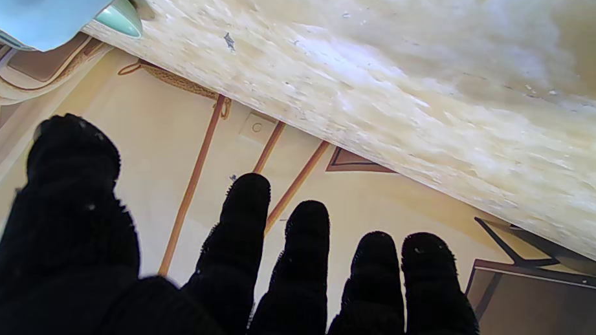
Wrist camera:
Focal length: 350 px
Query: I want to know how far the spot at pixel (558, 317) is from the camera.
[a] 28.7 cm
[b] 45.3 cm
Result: [b] 45.3 cm
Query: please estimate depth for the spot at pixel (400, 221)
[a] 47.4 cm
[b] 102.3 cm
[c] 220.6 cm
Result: [a] 47.4 cm
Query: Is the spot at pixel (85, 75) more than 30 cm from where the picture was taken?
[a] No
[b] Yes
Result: [b] Yes
